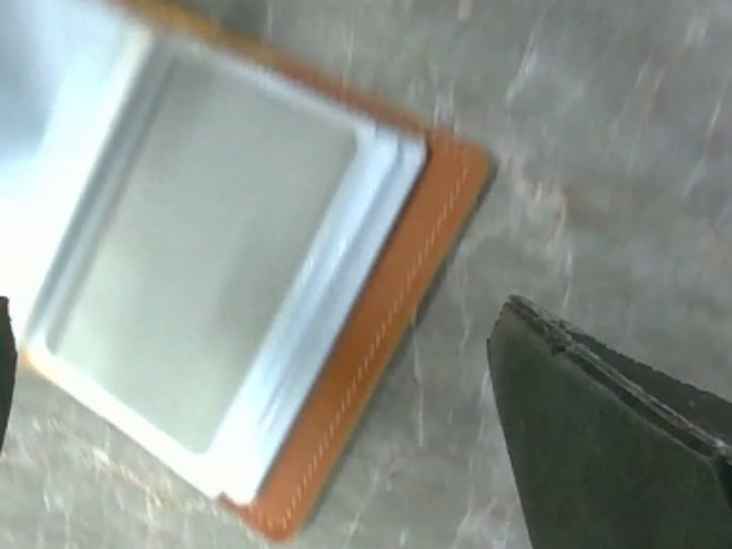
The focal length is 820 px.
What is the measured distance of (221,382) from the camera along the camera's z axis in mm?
196

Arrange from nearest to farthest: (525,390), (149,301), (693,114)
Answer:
1. (525,390)
2. (693,114)
3. (149,301)

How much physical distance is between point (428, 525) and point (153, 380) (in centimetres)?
7.4

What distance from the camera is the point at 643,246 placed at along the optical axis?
18.2 centimetres

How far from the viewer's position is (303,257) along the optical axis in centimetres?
19.0

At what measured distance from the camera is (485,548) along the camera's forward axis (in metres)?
0.193

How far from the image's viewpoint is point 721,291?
7.04 inches

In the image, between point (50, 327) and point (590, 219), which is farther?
point (50, 327)

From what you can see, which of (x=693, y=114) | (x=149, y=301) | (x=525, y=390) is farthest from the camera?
(x=149, y=301)

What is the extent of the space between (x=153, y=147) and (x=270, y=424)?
0.239 ft

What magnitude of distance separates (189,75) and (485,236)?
8.0 cm

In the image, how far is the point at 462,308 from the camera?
19.2cm

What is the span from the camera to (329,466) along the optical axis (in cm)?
19.4

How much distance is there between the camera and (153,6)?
0.645 feet

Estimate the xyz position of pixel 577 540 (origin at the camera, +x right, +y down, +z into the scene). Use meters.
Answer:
(0.027, 0.035, 0.116)

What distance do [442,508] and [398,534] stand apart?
0.041 feet

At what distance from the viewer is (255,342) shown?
0.634 ft

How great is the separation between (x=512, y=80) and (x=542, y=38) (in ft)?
0.036

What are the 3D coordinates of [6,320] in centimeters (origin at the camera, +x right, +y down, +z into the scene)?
(-6.3, 0.8, 13.7)

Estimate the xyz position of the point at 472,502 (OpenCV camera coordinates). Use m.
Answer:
(0.023, 0.051, 0.193)

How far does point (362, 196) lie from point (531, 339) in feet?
0.216
